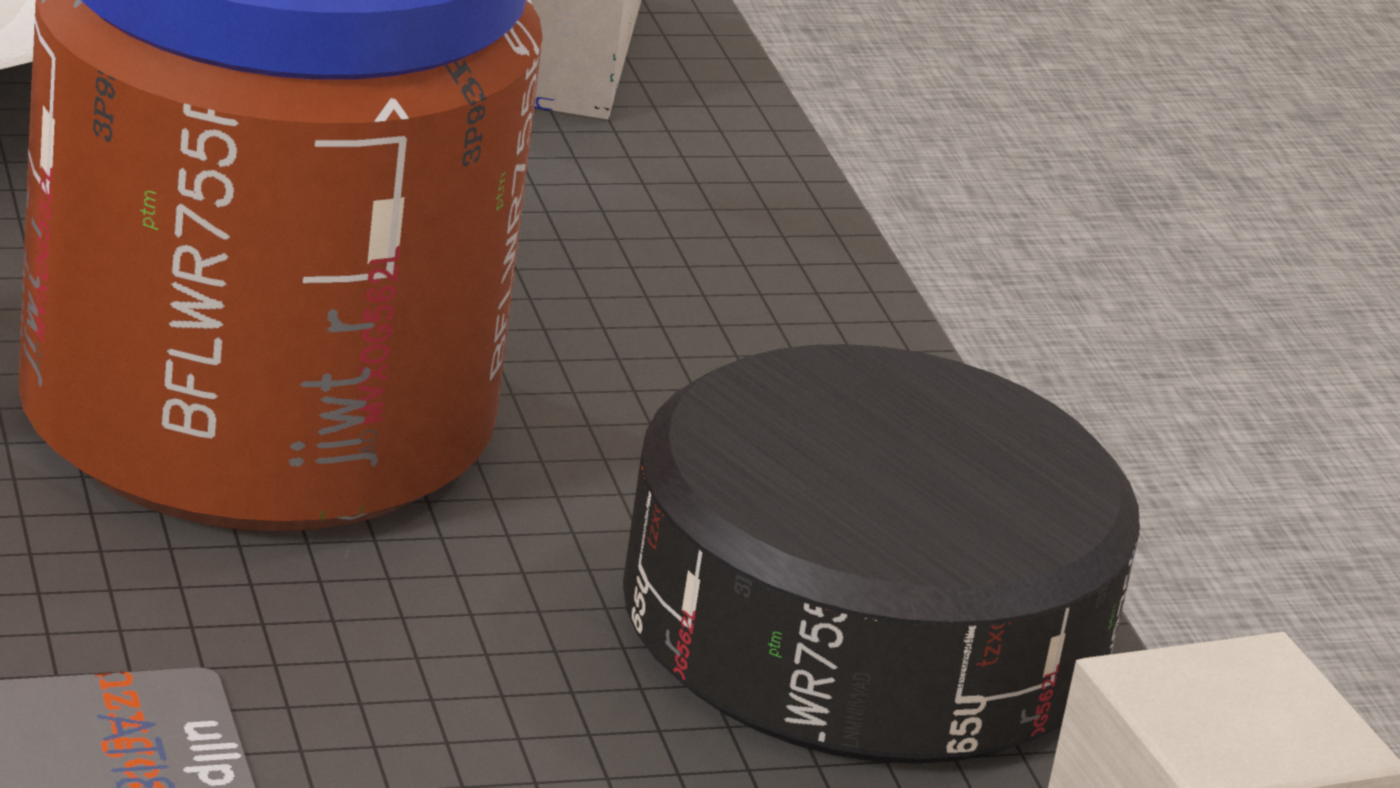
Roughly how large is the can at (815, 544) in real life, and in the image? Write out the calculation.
True span ≈ 8.3 cm
Opposite edges: (632, 516), (1125, 592)
Span in the image = √((1125 − 632)² + (592 − 516)²) = 499 px
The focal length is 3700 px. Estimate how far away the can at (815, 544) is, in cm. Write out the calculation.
Depth = focal length × true span / span in the image = 3700 × 8.3 / 499 = 61.5 cm
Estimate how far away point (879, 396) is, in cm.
64.1
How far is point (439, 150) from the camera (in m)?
0.61
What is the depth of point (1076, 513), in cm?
61.6
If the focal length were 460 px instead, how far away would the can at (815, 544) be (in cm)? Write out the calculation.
Depth = focal length × true span / span in the image = 460 × 8.3 / 499 = 7.7 cm
